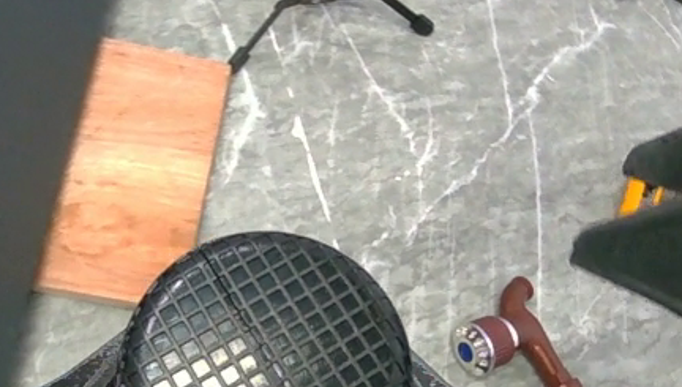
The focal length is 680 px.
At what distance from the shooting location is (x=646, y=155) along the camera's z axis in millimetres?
281

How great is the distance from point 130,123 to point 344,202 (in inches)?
6.97

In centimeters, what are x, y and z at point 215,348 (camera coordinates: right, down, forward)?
(-1.9, 2.3, 10.0)

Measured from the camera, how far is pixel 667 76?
71.6 cm

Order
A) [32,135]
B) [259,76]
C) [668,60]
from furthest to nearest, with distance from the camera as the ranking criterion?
[668,60], [259,76], [32,135]

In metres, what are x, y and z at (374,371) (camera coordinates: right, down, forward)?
(0.005, 0.027, 0.102)

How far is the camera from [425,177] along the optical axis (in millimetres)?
579

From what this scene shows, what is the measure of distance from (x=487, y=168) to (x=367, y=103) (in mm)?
117

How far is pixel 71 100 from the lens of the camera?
0.49 metres

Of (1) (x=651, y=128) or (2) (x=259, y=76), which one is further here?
(1) (x=651, y=128)

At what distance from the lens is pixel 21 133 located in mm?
420

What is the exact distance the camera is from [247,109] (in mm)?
570

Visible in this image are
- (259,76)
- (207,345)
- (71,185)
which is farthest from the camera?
(259,76)

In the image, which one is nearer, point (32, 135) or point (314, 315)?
point (314, 315)

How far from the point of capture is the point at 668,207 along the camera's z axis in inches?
7.57

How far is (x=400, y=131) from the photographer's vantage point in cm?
59.6

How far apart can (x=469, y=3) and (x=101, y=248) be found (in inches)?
17.17

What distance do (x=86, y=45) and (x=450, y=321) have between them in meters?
0.34

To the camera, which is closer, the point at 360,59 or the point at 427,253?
the point at 427,253

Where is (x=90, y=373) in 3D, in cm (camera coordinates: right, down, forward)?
(-4.1, 2.9, 10.6)

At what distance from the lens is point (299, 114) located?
58.1cm

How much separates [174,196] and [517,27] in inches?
15.42

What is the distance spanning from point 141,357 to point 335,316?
30mm
